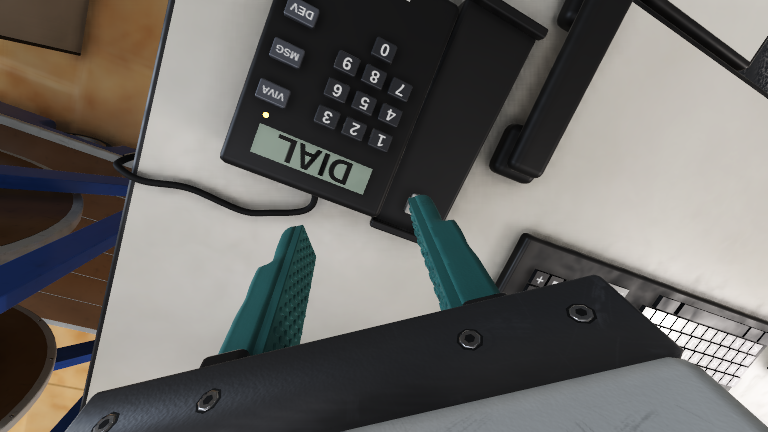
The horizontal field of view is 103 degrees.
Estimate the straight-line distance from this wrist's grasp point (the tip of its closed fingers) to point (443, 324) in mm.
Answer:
95

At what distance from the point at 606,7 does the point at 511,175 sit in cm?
14.6

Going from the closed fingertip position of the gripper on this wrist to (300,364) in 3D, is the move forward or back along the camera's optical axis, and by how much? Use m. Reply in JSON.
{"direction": "back", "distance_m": 0.091}

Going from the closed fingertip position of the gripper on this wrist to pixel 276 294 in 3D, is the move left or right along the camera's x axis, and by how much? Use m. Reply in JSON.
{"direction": "left", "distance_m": 0.025}

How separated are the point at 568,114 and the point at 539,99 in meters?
0.028

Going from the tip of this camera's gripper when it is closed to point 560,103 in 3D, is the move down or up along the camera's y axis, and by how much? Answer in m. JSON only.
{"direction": "up", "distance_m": 0.102}

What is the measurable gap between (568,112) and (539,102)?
0.026 metres

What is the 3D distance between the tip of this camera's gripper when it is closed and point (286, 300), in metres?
0.056

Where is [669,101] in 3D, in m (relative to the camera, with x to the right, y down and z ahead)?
(0.293, -0.118, 0.317)

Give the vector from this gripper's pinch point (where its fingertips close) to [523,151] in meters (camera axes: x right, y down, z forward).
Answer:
(0.135, -0.063, 0.121)

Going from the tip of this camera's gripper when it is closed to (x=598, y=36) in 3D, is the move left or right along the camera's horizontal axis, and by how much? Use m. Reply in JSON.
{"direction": "right", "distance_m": 0.185}

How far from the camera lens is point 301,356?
6.2 centimetres

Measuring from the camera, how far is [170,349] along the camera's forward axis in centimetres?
33.0

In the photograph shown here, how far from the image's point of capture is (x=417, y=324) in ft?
0.206

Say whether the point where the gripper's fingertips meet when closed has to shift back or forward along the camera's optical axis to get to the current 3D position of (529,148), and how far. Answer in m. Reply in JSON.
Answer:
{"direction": "forward", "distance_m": 0.120}

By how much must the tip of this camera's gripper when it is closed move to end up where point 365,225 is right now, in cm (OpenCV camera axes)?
(-0.7, 0.4, 16.3)

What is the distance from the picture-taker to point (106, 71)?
84.1 cm

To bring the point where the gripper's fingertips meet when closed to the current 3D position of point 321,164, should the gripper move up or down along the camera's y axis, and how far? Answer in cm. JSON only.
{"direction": "up", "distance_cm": 4.6}

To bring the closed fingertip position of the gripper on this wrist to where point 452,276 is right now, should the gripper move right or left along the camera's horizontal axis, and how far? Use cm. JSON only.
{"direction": "right", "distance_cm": 3.2}

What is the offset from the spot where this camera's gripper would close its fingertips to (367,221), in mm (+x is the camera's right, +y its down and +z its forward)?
(-5, 0, 162)
